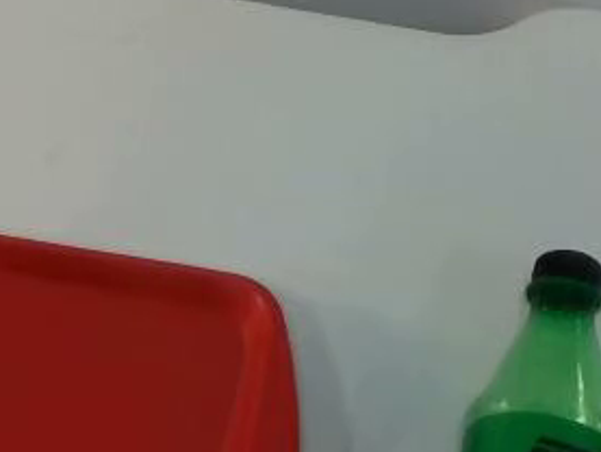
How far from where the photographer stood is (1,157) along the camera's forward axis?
0.61 m

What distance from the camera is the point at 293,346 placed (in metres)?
0.55

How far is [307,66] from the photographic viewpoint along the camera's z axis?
0.64 metres

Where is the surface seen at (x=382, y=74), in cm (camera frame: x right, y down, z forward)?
(3.9, -7.1, 63.4)

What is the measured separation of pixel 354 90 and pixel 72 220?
0.14 metres

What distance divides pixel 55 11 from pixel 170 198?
124 millimetres

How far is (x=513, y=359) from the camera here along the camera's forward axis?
503 millimetres

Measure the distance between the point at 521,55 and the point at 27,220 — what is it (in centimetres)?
24.3

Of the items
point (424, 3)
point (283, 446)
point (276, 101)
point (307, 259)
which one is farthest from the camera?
point (424, 3)

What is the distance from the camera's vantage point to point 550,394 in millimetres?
477

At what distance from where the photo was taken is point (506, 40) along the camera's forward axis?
0.64 m

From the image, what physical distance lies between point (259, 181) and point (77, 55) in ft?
0.37

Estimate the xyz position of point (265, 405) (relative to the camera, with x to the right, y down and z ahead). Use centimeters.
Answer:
(-1.4, 7.1, 52.3)

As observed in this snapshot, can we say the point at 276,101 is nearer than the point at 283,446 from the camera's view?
No

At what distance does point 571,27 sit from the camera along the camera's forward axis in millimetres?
647

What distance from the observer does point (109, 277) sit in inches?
22.28

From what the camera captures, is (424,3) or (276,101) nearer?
(276,101)

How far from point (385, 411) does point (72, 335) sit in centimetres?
13.4

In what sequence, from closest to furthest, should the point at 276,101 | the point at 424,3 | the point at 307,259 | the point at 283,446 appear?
the point at 283,446 → the point at 307,259 → the point at 276,101 → the point at 424,3

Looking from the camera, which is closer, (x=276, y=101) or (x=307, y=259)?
(x=307, y=259)

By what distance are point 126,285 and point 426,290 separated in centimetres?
12.8

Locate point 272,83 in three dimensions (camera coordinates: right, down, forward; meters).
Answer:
(-0.013, -0.066, 0.632)

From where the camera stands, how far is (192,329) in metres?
0.56
